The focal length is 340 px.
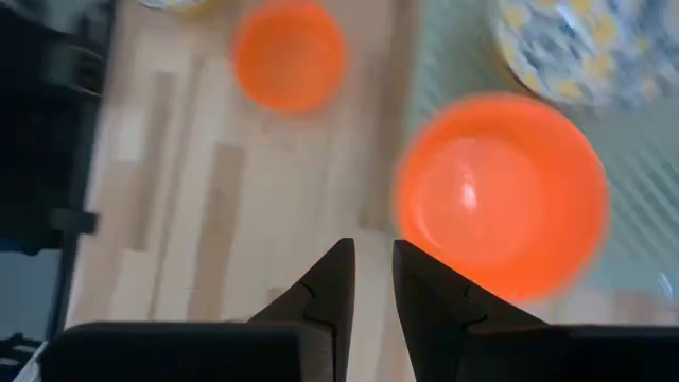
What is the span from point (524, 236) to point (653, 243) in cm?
10.5

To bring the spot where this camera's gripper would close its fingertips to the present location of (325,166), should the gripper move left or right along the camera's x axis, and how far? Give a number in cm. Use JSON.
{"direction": "left", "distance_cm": 2.8}

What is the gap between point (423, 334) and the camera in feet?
0.254

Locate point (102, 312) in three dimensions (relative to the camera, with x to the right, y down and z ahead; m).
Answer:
(-0.275, 0.137, 0.390)

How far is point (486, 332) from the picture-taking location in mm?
53

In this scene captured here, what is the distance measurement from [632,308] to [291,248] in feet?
1.237

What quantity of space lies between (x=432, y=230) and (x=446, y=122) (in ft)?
0.229

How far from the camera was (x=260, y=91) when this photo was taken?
38.8 centimetres

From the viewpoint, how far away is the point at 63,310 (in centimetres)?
39.1

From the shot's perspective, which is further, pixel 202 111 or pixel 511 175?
pixel 202 111

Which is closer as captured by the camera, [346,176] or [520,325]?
[520,325]

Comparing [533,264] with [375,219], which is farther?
[375,219]

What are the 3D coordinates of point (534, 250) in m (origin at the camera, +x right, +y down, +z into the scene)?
(0.121, 0.036, 0.214)

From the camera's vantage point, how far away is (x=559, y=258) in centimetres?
20.3

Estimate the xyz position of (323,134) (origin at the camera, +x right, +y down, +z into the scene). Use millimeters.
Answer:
(-20, -67, 391)

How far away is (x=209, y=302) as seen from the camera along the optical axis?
0.386 meters

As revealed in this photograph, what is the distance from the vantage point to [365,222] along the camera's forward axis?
0.384m

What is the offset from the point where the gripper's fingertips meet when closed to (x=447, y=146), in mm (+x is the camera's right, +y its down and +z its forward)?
(57, -48, 109)

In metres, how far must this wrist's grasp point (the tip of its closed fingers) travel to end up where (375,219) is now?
0.277

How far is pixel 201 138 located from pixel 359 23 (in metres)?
0.226

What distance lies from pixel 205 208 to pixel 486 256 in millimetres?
303

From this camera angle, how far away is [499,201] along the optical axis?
0.732 ft

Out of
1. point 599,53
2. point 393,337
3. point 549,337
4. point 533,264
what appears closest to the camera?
point 549,337

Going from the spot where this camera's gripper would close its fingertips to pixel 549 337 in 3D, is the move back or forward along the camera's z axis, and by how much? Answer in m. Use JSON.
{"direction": "back", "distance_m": 0.071}

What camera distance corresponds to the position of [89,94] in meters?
0.379

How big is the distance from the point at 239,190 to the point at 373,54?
8.64 inches

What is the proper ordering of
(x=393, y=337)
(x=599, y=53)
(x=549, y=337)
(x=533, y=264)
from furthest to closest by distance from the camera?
1. (x=393, y=337)
2. (x=599, y=53)
3. (x=533, y=264)
4. (x=549, y=337)
